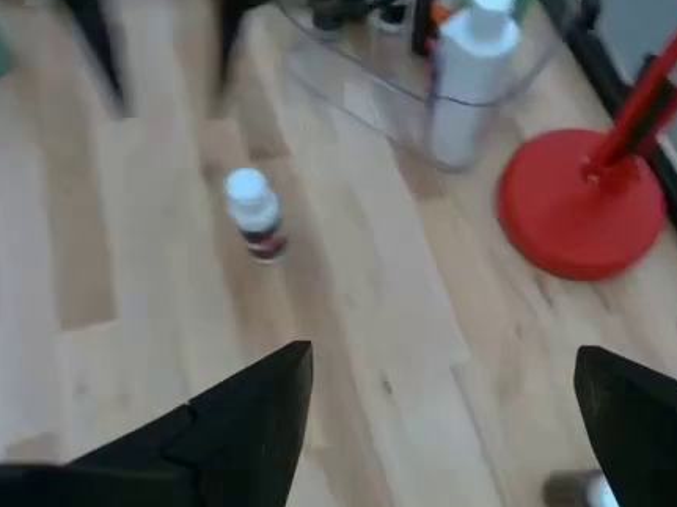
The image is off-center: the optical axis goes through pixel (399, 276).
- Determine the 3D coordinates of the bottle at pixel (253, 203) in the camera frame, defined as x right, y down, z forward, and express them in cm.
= (-10.1, -5.0, 34.9)
